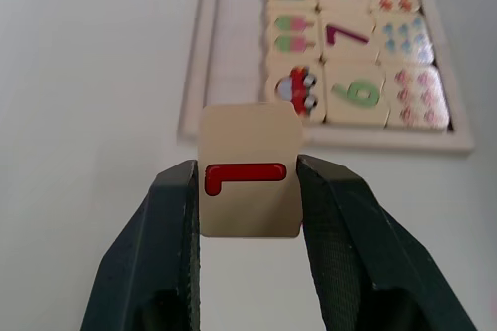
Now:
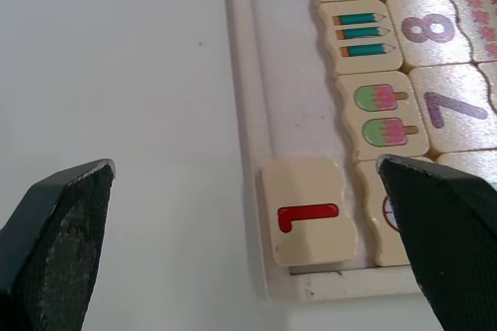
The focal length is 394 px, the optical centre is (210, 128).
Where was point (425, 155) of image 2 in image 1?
[317, 60]
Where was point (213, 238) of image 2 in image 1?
[156, 99]
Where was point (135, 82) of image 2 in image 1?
[128, 5]
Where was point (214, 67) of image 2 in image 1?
[184, 0]
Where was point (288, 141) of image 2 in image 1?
[224, 46]
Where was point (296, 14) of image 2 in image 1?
out of view
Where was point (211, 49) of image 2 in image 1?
out of view
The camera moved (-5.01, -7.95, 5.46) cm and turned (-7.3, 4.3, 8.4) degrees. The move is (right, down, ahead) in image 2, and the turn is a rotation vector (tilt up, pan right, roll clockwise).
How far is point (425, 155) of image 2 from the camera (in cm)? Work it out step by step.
Same point in image 1: (317, 60)
Lens distortion: small
Without the rotation = (317, 60) rotated by (7.3, -4.3, -8.4) degrees = (274, -5)
Parallax in y = -5 - 155 = -160 px
Pixels from centre = -5 - 128 = -133 px
Depth = (focal length · move down - pixels from centre · move ahead) / parallax = (394 · (-7.95) - (-133) · 5.46) / (-160) = (-3132.3 - (-726.18)) / (-160) = -2406.12 / (-160) = 15.0 cm
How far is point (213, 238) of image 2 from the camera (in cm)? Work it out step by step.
Same point in image 1: (156, 99)
Lens distortion: small
Without the rotation = (156, 99) rotated by (7.3, -4.3, -8.4) degrees = (117, 58)
Parallax in y = 58 - 238 = -180 px
Pixels from centre = 58 - 128 = -70 px
Depth = (focal length · move down - pixels from centre · move ahead) / parallax = (394 · (-7.95) - (-70) · 5.46) / (-180) = (-3132.3 - (-382.2)) / (-180) = -2750.1 / (-180) = 15.3 cm
